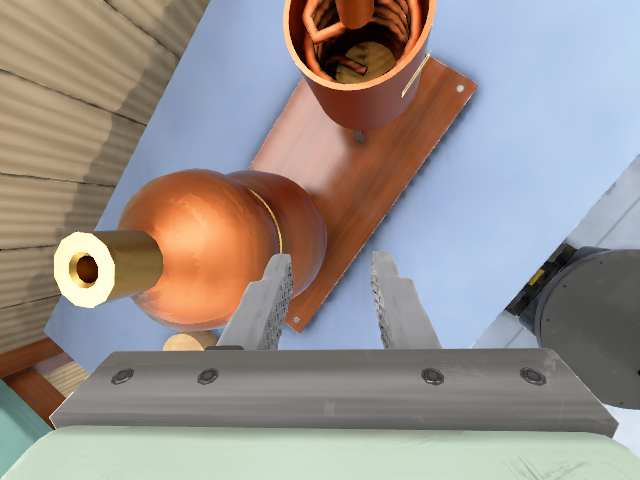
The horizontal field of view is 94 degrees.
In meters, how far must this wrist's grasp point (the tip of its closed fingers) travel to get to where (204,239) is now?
0.077

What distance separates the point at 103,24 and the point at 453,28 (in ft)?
1.546

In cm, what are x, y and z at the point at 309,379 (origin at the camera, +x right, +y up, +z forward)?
(-0.2, -3.1, 6.6)

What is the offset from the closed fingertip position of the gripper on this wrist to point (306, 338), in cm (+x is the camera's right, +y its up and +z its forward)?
(-2.5, -12.4, 26.3)

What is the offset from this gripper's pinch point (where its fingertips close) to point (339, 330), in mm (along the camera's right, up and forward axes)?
(21, -110, 252)

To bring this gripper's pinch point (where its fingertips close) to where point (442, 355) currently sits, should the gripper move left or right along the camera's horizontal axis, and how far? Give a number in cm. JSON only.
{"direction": "right", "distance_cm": 2.3}

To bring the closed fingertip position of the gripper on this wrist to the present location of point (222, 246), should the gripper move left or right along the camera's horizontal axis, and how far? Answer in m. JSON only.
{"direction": "left", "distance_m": 0.065}

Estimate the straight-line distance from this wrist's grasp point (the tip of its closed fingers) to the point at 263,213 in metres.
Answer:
0.072

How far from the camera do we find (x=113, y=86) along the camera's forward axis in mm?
485

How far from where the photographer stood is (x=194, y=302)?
184mm

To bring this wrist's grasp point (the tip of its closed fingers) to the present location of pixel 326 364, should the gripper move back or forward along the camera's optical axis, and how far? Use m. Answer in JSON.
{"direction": "back", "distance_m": 0.093}

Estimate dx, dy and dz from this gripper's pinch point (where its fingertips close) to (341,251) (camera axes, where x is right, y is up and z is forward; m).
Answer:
(0.022, 0.001, 0.228)

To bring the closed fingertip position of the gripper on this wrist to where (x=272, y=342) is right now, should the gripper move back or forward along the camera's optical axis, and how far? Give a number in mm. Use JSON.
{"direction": "back", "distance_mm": 50}

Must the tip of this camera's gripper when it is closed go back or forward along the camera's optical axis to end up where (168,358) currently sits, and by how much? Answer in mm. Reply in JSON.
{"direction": "back", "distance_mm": 88}

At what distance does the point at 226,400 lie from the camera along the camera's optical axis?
63mm

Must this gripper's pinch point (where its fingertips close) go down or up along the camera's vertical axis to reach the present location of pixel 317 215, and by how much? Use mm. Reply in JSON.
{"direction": "up", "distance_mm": 40}

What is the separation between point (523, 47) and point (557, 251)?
830mm

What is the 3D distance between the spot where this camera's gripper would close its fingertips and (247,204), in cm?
7.6

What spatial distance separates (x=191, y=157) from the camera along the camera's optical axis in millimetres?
446

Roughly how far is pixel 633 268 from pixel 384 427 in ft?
3.419
